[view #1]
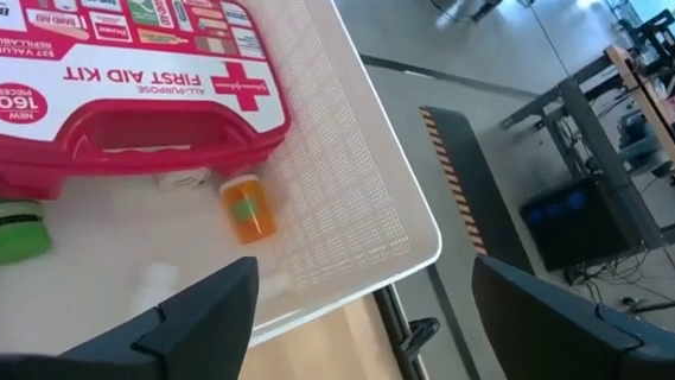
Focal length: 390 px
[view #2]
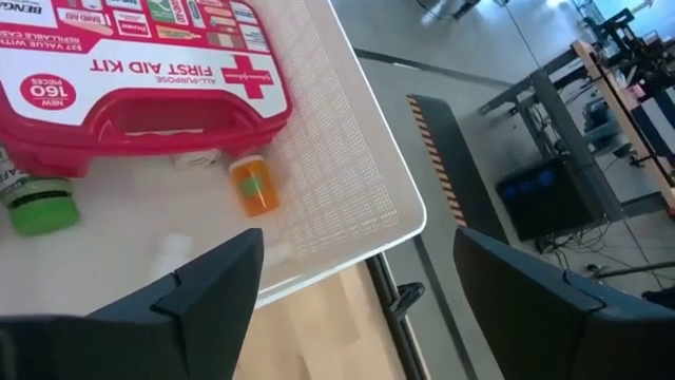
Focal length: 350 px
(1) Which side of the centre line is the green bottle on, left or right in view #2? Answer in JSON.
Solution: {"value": "left"}
